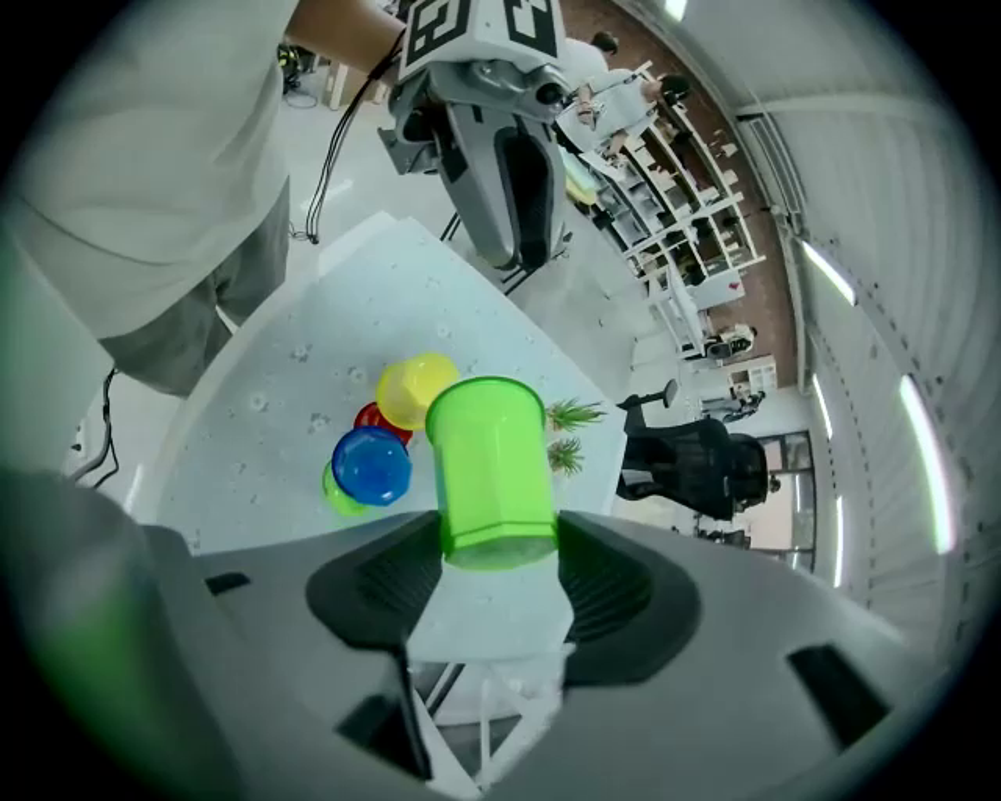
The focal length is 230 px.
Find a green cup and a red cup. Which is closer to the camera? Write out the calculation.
Green cup: pixel (485, 424), depth ≈ 10.9 cm
Red cup: pixel (369, 415), depth ≈ 26.9 cm
Depths: 10.9 < 26.9
Answer: green cup
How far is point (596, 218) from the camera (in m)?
2.80
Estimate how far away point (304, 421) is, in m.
0.23
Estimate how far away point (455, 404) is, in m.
0.12
